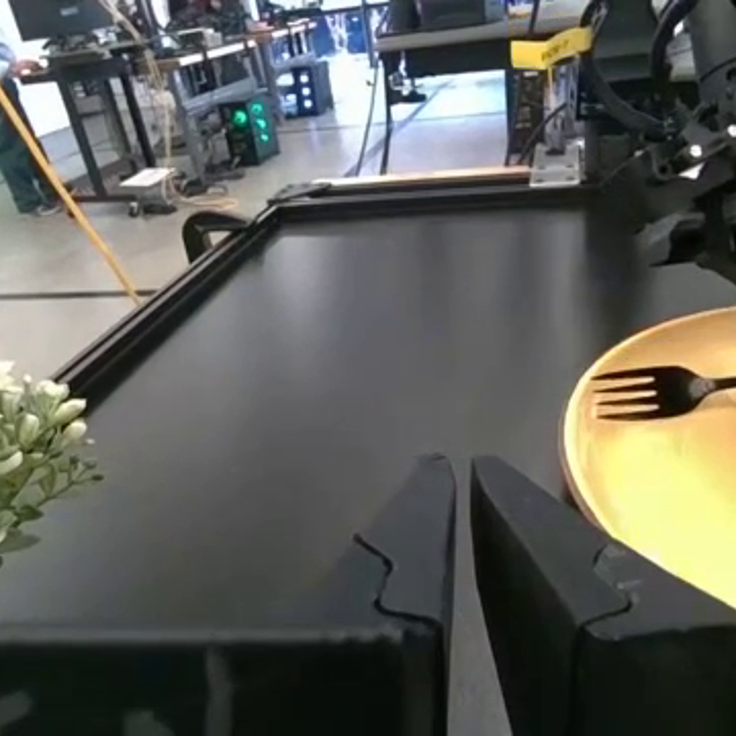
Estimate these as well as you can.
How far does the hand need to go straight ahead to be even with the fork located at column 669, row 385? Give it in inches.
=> About 9.0 in.
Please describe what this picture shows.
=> A black gripper is positioned over a dark tabletop holding a round plate with a black fork and a plant with pale buds, with desks and computer equipment in the background.
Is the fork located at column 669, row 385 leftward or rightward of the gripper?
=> Right.
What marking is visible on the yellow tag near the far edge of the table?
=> The yellow tag bears small, dark writing that is not clearly legible.
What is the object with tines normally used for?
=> Eating food.
